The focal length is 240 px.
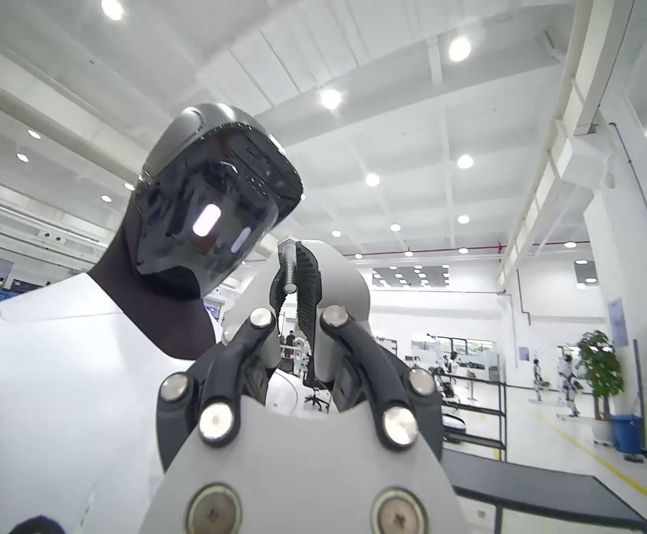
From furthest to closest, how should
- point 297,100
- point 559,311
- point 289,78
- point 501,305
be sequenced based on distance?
point 501,305 → point 559,311 → point 297,100 → point 289,78

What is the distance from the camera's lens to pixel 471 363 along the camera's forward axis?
19.064ft

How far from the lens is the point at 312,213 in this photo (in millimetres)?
5851

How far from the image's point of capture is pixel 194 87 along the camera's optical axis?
338.2cm

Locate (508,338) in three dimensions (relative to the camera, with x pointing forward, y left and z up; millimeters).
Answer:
(5856, -5103, -2039)

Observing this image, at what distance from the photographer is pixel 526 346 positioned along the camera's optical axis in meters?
5.509

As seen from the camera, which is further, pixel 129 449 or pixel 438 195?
pixel 438 195

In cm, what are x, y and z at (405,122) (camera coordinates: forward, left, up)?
(353.6, -144.0, 204.4)

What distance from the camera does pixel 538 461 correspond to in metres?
2.546

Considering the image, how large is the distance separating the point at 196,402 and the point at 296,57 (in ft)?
12.886

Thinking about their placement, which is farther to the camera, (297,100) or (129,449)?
(297,100)

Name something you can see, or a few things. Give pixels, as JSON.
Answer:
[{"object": "threaded bolt", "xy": [289, 263]}]

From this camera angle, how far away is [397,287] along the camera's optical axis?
7494mm

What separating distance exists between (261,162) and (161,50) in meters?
4.149

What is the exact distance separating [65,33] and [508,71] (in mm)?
5551

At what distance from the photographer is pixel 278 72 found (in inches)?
125.03

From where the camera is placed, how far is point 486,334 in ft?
20.006

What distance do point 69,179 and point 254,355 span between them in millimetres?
6957
